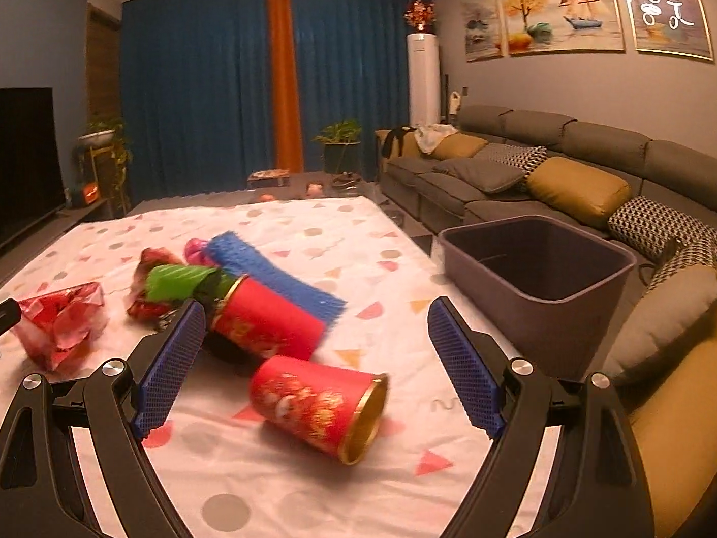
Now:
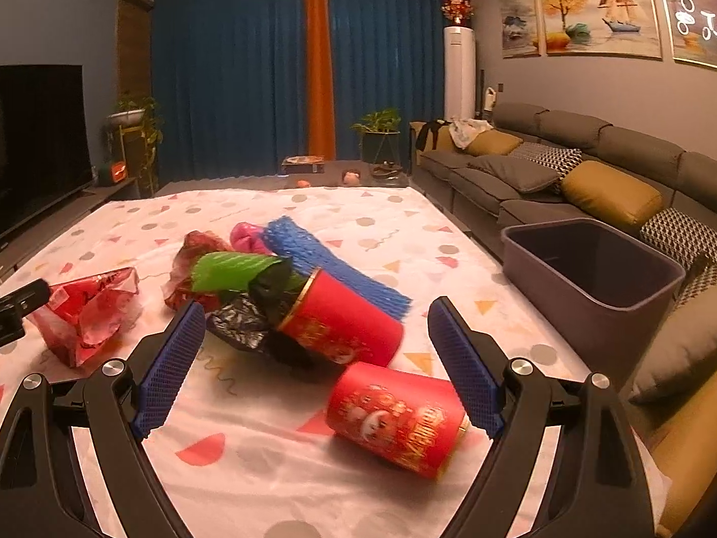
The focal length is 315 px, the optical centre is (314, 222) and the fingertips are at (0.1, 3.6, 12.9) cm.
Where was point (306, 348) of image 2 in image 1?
[239, 345]
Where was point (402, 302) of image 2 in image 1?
[337, 304]
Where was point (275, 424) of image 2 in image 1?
[214, 412]
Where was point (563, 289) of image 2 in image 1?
[494, 285]
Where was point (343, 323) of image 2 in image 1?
[264, 321]
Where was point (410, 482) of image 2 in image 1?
[329, 463]
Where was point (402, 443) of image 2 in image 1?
[308, 424]
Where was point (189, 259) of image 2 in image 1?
[145, 273]
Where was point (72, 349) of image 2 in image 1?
[48, 355]
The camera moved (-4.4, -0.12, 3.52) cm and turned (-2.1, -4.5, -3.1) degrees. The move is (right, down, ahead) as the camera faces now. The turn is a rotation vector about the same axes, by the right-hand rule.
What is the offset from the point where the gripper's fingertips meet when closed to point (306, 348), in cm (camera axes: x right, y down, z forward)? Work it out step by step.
Same point in image 1: (239, 345)
Lens distortion: too large to triangulate
Depth ≈ 21.3 cm
Right of the camera ≈ -0.6 cm
Down from the camera ≈ 9.0 cm
From the fingertips = (right, down, depth) - fingertips = (-0.6, 9.0, 21.3) - (0.1, 3.6, 12.9) = (-0.7, 5.4, 8.4) cm
If I closed now, would that point be between the fingertips? no
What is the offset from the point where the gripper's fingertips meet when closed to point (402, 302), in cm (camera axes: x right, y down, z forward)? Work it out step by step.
Same point in image 1: (337, 304)
Lens distortion: too large to triangulate
Depth ≈ 31.1 cm
Right of the camera ≈ 9.1 cm
Down from the camera ≈ 8.3 cm
From the fingertips = (right, down, depth) - fingertips = (9.1, 8.3, 31.1) - (0.1, 3.6, 12.9) = (9.0, 4.7, 18.2) cm
If I closed now, would that point be between the fingertips? no
